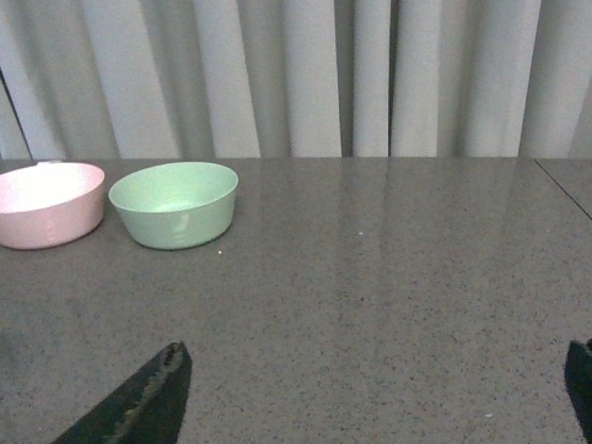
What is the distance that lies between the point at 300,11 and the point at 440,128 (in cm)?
23.6

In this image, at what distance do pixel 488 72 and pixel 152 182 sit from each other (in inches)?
16.62

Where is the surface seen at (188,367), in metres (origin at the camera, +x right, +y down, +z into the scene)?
(-0.022, 0.030, 0.102)

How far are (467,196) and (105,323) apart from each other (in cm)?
38.4

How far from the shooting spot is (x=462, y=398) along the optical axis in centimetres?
28.3

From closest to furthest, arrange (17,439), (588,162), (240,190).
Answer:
(17,439) < (240,190) < (588,162)

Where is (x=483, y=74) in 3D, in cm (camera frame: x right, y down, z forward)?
(23.5, -18.6, 60.7)

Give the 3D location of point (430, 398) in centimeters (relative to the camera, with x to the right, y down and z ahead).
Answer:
(8.1, 10.6, 28.4)

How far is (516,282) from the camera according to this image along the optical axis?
0.39 m

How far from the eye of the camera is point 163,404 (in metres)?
0.08

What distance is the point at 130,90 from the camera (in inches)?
25.29

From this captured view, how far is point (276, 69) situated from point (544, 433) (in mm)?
520

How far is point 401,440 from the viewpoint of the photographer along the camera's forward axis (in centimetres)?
25.9

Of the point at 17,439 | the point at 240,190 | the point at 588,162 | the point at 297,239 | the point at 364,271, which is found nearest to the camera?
the point at 17,439

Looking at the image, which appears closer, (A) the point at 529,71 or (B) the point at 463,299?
(B) the point at 463,299

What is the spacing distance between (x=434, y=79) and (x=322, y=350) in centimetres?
41.8

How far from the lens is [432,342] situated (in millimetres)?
328

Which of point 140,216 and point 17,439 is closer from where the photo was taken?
point 17,439

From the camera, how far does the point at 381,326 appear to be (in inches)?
13.57

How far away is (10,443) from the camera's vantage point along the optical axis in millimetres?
274

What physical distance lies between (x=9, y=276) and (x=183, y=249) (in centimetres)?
14.5

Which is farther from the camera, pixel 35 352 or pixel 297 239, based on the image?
pixel 297 239

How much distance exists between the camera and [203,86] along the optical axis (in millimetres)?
655
